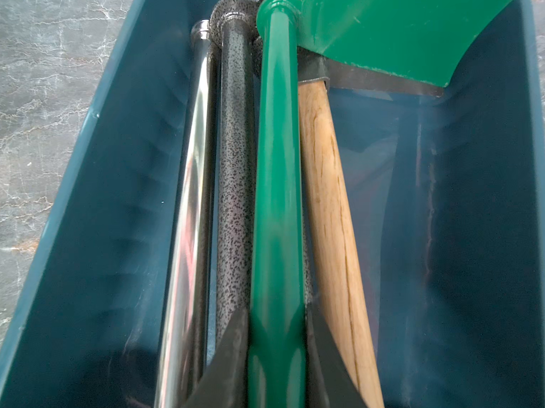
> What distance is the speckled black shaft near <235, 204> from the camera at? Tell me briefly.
It's about 0.134 metres away.
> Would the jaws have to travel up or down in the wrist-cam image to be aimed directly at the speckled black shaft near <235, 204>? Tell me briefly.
Head up to aim at the speckled black shaft near <235, 204>.
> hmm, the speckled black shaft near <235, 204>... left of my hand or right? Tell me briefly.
I'm going with left.
